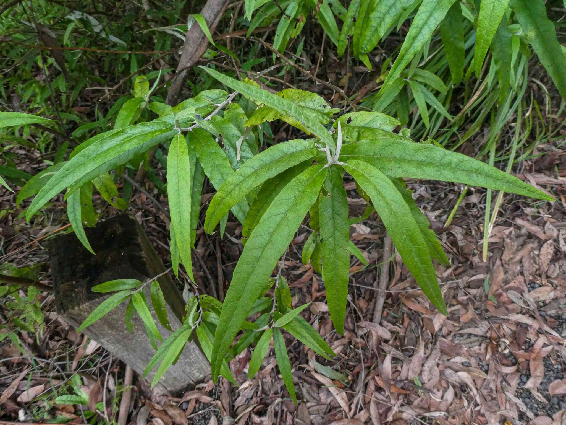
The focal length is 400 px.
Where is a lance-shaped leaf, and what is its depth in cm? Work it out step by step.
Position in the image: (435, 165)
Endpoints: (343, 146), (552, 199)
Size in the image = √((552 − 343)² + (199 − 146)²) = 216 px
Physical size ≈ 15.1 cm
Depth = focal length × physical size / size in the image = 400 × 15.1 / 216 = 28.0 cm
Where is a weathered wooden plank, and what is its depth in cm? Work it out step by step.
Position in the image: (120, 264)
Endpoints: (72, 234), (188, 383)
Size in the image = √((188 − 72)² + (383 − 234)²) = 189 px
Physical size ≈ 24.1 cm
Depth = focal length × physical size / size in the image = 400 × 24.1 / 189 = 51.0 cm
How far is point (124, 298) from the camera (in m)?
0.46
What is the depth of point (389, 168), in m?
0.29
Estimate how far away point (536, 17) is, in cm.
29.9
